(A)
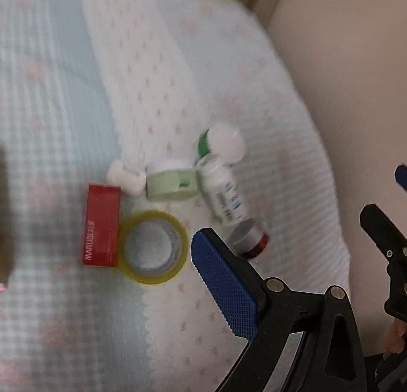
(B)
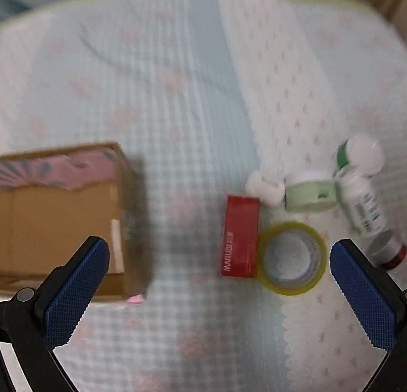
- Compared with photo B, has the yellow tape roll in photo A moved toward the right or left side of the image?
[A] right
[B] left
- B
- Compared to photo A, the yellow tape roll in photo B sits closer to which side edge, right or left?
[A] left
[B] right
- B
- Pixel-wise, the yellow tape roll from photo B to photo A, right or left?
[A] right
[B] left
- B
